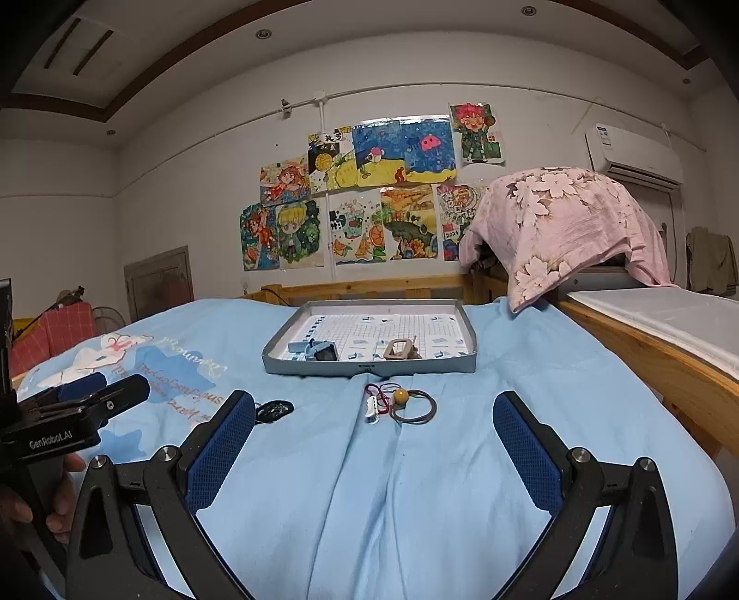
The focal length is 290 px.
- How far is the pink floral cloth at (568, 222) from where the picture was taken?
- 49.1 centimeters
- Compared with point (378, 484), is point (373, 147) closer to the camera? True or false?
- False
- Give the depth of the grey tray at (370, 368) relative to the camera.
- 41.2 centimeters
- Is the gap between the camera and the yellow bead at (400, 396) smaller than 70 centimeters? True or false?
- True
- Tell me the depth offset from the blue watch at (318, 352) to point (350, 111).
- 79.1 centimeters
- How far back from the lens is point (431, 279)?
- 131.7 centimeters
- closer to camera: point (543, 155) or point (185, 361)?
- Point (185, 361)
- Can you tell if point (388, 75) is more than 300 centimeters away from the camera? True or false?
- False
